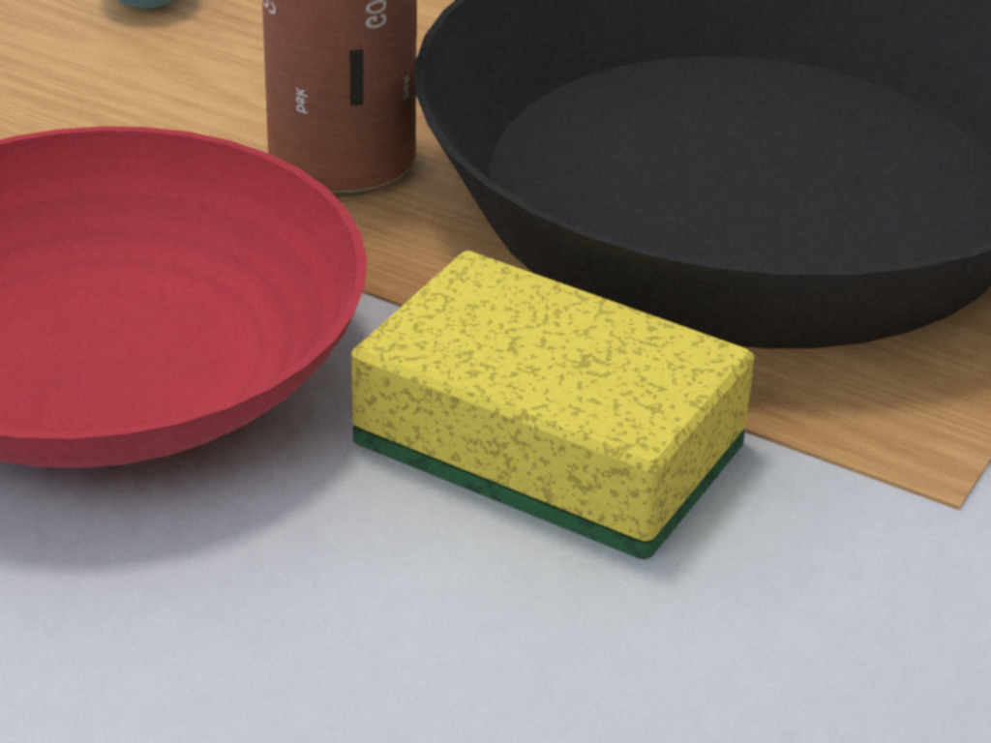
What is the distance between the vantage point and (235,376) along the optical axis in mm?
669

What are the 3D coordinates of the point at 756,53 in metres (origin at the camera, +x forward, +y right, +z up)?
(0.842, 0.102, 0.124)

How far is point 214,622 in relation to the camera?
58.7cm

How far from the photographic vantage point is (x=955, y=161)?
0.784m

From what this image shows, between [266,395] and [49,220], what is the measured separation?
0.482 feet

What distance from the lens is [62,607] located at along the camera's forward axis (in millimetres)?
590

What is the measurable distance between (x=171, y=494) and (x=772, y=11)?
342 mm

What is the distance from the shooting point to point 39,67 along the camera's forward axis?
0.828m

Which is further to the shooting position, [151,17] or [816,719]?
[151,17]

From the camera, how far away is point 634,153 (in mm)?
781

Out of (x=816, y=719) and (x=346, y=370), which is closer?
(x=816, y=719)

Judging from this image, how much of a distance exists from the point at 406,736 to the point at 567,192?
10.33 inches

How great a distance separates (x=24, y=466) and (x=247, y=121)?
0.208 metres

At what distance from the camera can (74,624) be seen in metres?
0.584

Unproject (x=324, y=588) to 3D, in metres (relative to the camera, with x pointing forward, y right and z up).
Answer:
(0.599, -0.048, -0.060)

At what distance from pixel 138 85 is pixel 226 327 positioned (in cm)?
16.8

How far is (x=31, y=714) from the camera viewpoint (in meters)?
0.557

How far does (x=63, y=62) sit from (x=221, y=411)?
28.2 centimetres

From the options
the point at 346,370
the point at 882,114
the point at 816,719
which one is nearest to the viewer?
the point at 816,719

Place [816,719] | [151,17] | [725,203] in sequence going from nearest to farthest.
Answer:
[816,719]
[725,203]
[151,17]

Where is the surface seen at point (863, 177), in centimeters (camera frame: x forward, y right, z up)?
(77.3, 13.2, 7.0)

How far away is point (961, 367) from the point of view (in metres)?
0.689

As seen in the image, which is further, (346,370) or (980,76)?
(980,76)
